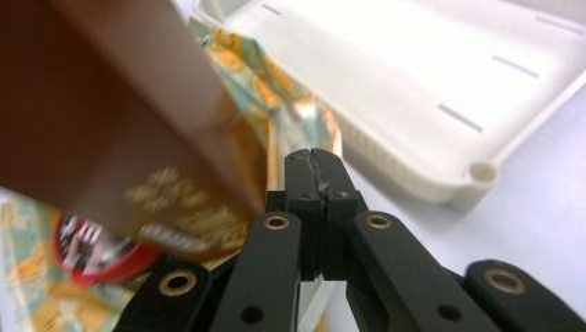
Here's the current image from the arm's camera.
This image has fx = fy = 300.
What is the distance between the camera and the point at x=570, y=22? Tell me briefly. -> It's 0.233 metres away.
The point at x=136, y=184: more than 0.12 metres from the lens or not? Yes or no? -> no
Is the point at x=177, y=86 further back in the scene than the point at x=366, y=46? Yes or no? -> no
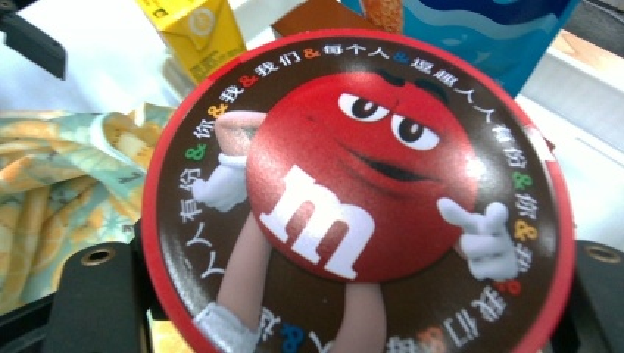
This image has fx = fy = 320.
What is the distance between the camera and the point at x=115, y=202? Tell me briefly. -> It's 0.250 metres away.
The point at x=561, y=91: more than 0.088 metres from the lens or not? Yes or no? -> yes
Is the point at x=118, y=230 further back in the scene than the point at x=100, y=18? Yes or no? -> no
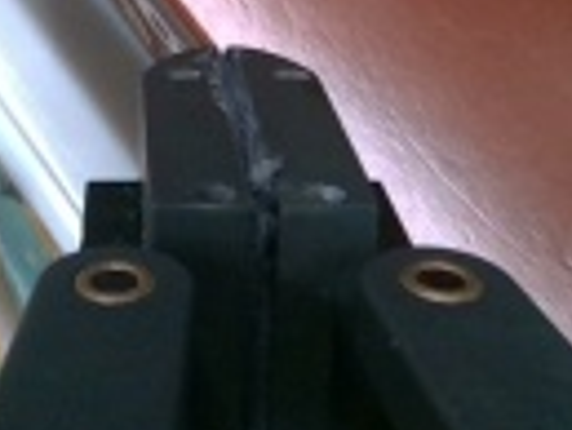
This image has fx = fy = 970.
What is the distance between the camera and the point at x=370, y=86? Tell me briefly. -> It's 0.097 metres away.
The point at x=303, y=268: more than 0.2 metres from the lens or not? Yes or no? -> no
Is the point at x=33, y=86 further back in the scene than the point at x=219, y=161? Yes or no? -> yes
